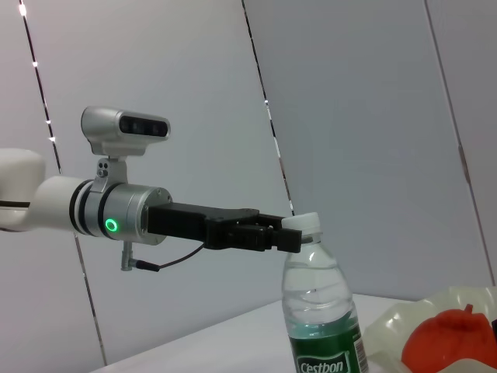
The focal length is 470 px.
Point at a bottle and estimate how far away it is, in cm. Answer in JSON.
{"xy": [320, 312], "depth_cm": 35.6}
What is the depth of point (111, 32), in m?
0.825
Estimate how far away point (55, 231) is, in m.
0.767
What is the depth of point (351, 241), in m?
0.802
